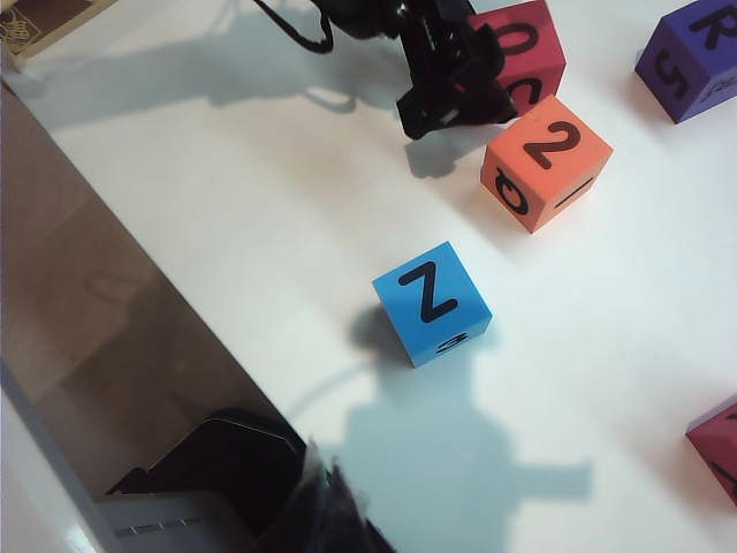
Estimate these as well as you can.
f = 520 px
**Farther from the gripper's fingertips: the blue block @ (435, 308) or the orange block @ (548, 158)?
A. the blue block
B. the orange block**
B

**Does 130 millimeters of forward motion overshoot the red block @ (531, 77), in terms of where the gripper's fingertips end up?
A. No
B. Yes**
A

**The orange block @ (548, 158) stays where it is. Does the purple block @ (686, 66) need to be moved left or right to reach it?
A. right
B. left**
B

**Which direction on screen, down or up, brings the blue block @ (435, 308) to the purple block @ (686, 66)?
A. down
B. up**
B

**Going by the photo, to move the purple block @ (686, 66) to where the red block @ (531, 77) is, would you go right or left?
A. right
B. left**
B

